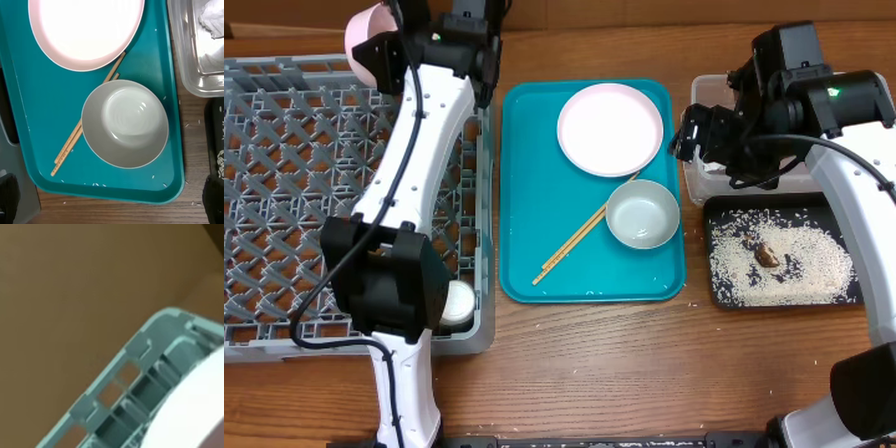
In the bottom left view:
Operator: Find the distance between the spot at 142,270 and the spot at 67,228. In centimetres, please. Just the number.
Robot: 12.7
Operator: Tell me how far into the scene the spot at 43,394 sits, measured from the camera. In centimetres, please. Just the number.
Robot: 60.6
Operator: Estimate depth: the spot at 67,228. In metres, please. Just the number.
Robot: 0.570
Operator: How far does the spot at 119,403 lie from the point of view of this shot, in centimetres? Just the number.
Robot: 47.4
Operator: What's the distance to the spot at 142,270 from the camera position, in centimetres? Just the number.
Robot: 62.9
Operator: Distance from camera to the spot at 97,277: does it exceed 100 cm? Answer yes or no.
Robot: no
